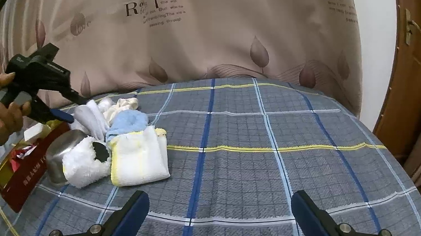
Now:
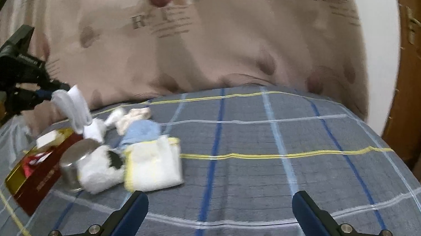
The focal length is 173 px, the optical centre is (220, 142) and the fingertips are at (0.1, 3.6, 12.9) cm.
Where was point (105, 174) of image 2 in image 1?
[90, 167]
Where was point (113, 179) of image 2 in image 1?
[98, 173]
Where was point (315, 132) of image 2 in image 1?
[308, 126]
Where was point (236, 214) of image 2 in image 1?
[226, 210]
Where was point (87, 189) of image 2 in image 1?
[72, 183]
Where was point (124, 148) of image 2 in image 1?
[110, 139]
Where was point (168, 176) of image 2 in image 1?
[154, 169]
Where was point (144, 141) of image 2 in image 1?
[131, 131]
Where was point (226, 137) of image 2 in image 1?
[216, 128]
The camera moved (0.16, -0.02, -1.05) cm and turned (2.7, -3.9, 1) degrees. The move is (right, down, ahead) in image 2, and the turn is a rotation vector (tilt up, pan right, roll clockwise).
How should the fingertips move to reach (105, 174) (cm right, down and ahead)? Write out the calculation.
Match in image 1: (90, 167)
Lens distortion: too large to triangulate
Depth ~ 19.5 cm
Right of the camera ~ -15.6 cm
Down from the camera ~ 4.3 cm
Offset = (right, down, depth) - fingertips = (-15.6, 4.3, 19.5) - (0.1, 3.6, 12.9) = (-15.7, 0.7, 6.6) cm
If I closed now, would that point be between the fingertips? no
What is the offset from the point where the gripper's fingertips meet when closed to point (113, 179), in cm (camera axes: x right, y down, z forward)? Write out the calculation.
Match in image 1: (98, 173)
Lens distortion: too large to triangulate
Depth ~ 20.2 cm
Right of the camera ~ -14.7 cm
Down from the camera ~ 5.2 cm
Offset = (right, down, depth) - fingertips = (-14.7, 5.2, 20.2) - (0.1, 3.6, 12.9) = (-14.8, 1.6, 7.3) cm
If I closed now, would that point be between the fingertips? no
